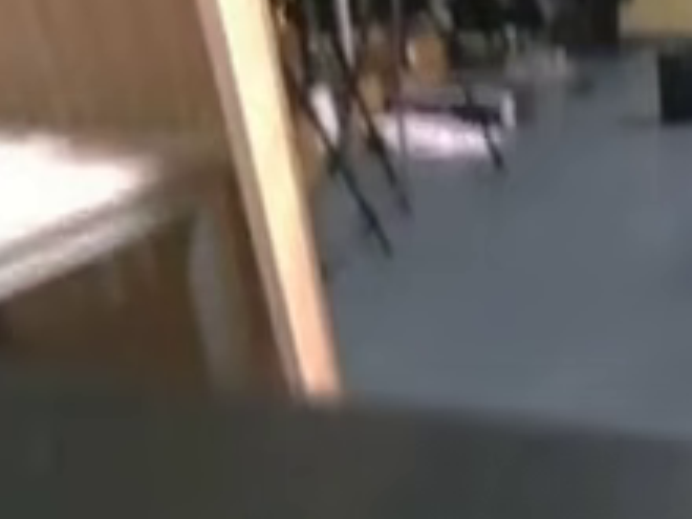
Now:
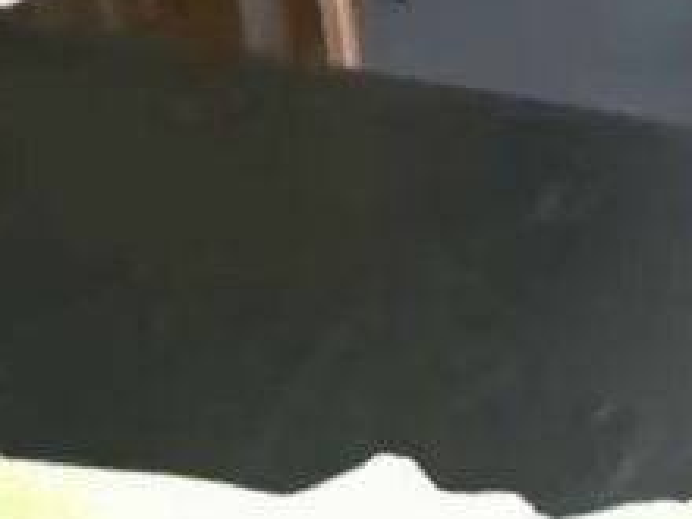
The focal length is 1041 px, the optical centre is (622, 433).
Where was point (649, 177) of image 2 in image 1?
[564, 506]
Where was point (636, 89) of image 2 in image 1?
[622, 322]
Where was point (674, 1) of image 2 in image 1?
[655, 234]
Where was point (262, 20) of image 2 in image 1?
[215, 303]
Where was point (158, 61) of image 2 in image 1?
[19, 394]
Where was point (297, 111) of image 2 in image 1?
[159, 448]
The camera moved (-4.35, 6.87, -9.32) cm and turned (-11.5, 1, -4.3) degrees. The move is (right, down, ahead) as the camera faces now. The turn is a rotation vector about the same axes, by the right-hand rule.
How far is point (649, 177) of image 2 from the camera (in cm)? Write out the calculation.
Match in image 1: (564, 506)
Lens distortion: small
Corrected for the turn = (564, 506) rotated by (11.5, -1, 4.3) degrees = (548, 291)
Shift in y = 291 - 177 = 114 px
Pixels from centre = 291 - 433 = -142 px
Depth = (focal length * move down - pixels from centre * move ahead) / shift = (1041 * 6.87 - (-142) * (-9.32)) / 114 = (7151.67 - 1323.44) / 114 = 5828.23 / 114 = 51.1 cm
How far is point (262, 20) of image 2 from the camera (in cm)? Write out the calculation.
Match in image 1: (215, 303)
Lens distortion: small
Corrected for the turn = (215, 303) rotated by (11.5, -1, 4.3) degrees = (192, 47)
Shift in x = 192 - 262 = -70 px
Pixels from centre = 192 - 622 = -430 px
Depth = (focal length * move right - pixels from centre * move ahead) / shift = (1041 * (-4.35) - (-430) * (-9.32)) / (-70) = (-4528.35 - 4007.6) / (-70) = -8535.95 / (-70) = 121.9 cm
